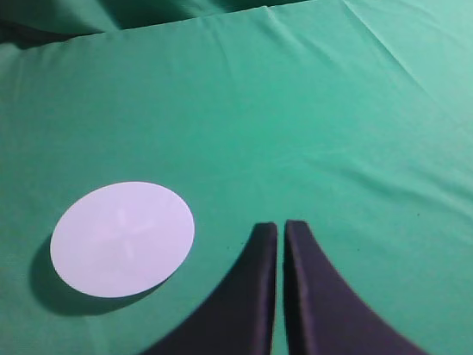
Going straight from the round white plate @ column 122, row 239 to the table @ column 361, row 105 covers 30.1 centimetres.
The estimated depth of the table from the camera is 50.7 centimetres.
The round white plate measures 11.8 centimetres across.
